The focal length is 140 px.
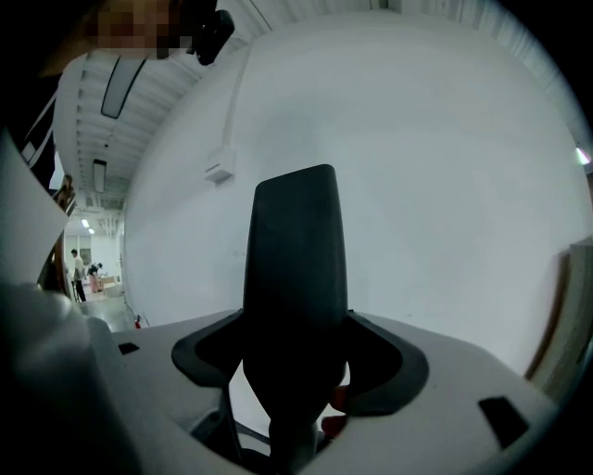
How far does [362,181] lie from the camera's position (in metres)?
0.238

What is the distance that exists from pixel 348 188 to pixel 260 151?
0.249 meters

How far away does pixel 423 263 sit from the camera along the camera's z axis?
0.196 meters

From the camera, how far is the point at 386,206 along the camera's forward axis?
0.730 ft

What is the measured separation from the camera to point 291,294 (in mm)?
93

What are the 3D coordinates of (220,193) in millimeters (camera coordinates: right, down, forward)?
(-229, -139, 379)

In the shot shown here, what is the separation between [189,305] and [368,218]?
0.688m

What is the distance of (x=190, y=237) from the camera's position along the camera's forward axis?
1.461 feet

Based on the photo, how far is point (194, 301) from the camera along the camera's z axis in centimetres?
44.4

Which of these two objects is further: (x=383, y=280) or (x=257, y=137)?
(x=257, y=137)

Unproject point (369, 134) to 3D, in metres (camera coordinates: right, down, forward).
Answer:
(0.149, -0.216, 0.229)

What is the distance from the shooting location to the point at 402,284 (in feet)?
0.689

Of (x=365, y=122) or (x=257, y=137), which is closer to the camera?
(x=365, y=122)

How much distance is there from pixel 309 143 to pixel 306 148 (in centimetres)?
1.6

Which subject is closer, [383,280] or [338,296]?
[338,296]

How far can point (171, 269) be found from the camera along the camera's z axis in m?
0.520

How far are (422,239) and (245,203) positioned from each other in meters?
0.393
